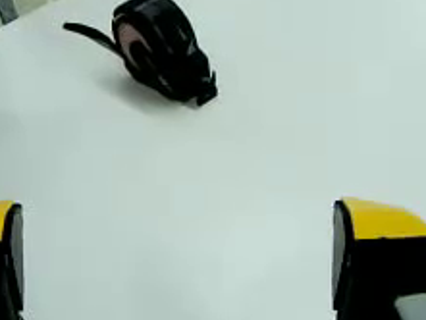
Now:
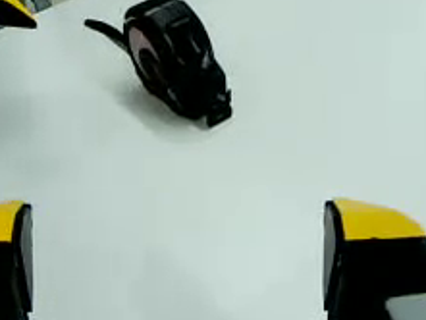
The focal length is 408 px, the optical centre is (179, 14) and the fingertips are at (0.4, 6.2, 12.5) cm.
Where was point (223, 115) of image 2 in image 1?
[210, 94]
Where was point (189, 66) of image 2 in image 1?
[177, 54]
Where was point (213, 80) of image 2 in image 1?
[197, 65]
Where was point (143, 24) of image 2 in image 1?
[133, 18]
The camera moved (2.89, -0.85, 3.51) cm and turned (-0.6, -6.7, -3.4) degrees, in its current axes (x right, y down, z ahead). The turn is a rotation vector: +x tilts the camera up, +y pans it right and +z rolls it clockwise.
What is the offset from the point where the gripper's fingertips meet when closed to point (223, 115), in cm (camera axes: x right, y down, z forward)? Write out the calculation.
Match in image 1: (210, 94)
Lens distortion: small
With the camera's turn undone = (210, 94) rotated by (0.6, 6.7, 3.4) degrees = (254, 94)
Disparity in x = 254 - 223 = 31 px
Pixels from centre = 254 - 179 = 75 px
Depth = (focal length · move right - pixels from centre · move ahead) / disparity = (408 · 2.89 - 75 · 3.51) / 31 = (1179.12 - 263.25) / 31 = 915.87 / 31 = 29.5 cm
Right of the camera ≈ 3.3 cm
Down from the camera ≈ 7.5 cm
From the fingertips = (right, down, depth) - fingertips = (3.3, 7.5, 29.5) - (0.4, 6.2, 12.5) = (2.9, 1.3, 17.0) cm
Would the fingertips close on that exact spot? no
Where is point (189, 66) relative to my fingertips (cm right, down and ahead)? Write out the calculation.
Match in image 1: (177, 54)
Lens distortion: small
With the camera's turn undone = (177, 54) rotated by (0.6, 6.7, 3.4) degrees = (223, 51)
Disparity in x = 223 - 189 = 34 px
Pixels from centre = 223 - 179 = 44 px
Depth = (focal length · move right - pixels from centre · move ahead) / disparity = (408 · 2.89 - 44 · 3.51) / 34 = (1179.12 - 154.44) / 34 = 1024.68 / 34 = 30.1 cm
Right of the camera = (x - centre x) · depth / focal length = (189 - 179) · 30.1 / 408 = 0.7 cm
Down from the camera = (y - centre y) · depth / focal length = (66 - 14) · 30.1 / 408 = 3.8 cm
From the fingertips = (right, down, depth) - fingertips = (0.7, 3.8, 30.1) - (0.4, 6.2, 12.5) = (0.3, -2.4, 17.6) cm
Would the fingertips close on that exact spot? no
